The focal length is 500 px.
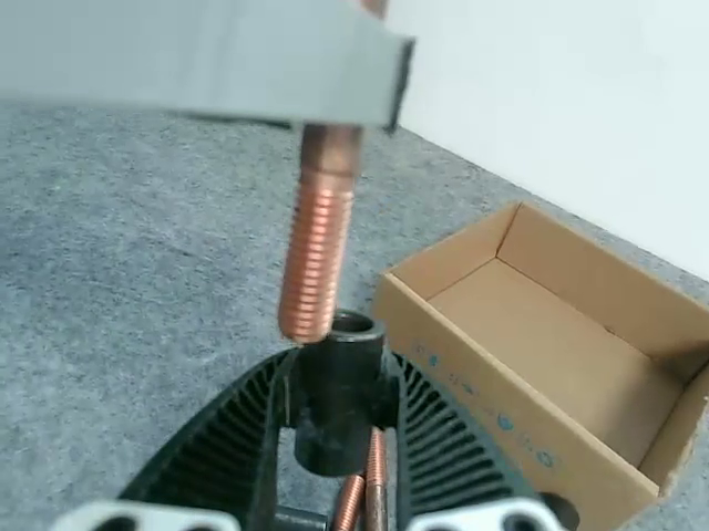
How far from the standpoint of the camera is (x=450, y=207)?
1.423 feet

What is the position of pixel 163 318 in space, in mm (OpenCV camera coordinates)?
(-114, 29, 280)

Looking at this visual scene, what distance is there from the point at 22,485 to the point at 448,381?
0.621ft

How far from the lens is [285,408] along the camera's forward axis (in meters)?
0.109

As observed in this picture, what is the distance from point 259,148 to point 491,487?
0.411 m

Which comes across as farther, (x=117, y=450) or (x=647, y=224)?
(x=647, y=224)

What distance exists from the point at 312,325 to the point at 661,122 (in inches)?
16.03

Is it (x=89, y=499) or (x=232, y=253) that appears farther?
(x=232, y=253)

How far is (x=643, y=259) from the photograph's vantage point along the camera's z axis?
0.424 meters

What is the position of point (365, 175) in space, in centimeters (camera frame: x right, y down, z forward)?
(-0.2, -8.2, 44.8)

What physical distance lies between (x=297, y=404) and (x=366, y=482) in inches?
5.13

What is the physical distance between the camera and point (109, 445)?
220mm

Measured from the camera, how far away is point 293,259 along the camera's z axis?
0.291 ft

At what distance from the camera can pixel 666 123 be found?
393 mm

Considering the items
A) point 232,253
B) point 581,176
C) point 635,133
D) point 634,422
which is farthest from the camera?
point 581,176

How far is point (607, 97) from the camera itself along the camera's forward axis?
412 millimetres

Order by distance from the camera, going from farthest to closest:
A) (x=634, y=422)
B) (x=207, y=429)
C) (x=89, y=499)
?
(x=634, y=422)
(x=89, y=499)
(x=207, y=429)

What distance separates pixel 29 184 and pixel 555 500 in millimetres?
379

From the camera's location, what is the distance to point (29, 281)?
11.11 inches

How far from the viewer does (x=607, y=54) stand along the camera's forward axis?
0.399 metres

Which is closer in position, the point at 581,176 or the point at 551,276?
the point at 551,276

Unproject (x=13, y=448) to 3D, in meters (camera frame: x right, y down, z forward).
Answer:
(-0.150, 0.077, 0.211)

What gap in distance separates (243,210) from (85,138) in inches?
6.09
